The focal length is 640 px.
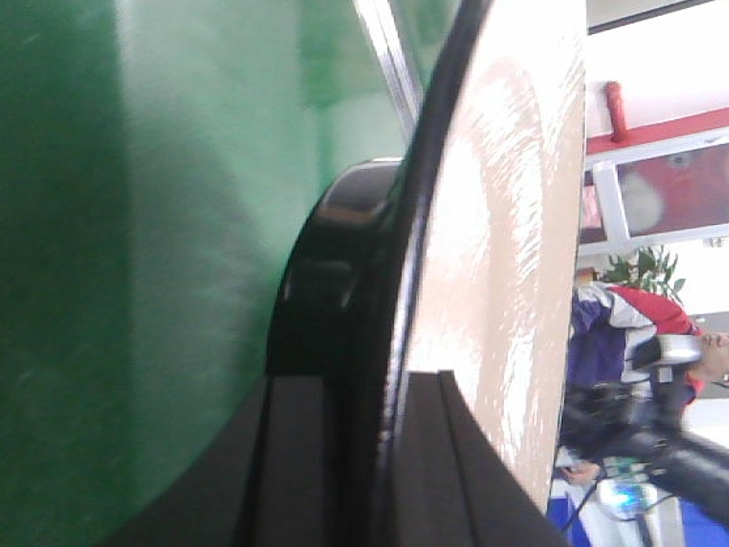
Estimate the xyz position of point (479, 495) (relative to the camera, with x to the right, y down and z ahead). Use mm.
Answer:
(14, 27, 80)

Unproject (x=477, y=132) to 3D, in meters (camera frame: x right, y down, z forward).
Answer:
(0.032, -0.041, 0.188)

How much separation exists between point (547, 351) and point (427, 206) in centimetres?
19.4

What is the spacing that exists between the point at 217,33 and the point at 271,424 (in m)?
0.314

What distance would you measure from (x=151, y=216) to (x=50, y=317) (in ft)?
0.229

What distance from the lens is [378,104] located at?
57.7 centimetres

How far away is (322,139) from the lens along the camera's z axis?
1.513ft

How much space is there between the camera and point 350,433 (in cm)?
9.1

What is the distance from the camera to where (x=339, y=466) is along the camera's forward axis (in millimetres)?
88

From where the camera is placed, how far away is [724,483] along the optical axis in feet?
1.952

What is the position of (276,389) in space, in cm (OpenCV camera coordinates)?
(-1.4, 1.8, 10.3)

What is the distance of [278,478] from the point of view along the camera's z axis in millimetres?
85

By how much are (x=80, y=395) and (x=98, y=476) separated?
0.032m

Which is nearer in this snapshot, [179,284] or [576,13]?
[576,13]

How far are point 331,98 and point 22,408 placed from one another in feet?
1.057

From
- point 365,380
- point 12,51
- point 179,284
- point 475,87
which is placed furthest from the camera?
point 179,284

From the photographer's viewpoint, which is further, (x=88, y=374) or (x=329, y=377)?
(x=88, y=374)

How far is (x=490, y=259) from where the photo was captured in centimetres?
23.0

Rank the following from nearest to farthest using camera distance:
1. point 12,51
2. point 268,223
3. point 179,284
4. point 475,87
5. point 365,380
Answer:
1. point 365,380
2. point 475,87
3. point 12,51
4. point 179,284
5. point 268,223

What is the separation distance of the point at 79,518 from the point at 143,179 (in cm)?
14.2

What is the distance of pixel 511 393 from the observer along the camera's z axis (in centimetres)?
25.7

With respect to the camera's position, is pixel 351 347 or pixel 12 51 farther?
pixel 12 51

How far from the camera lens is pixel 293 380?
0.348 feet
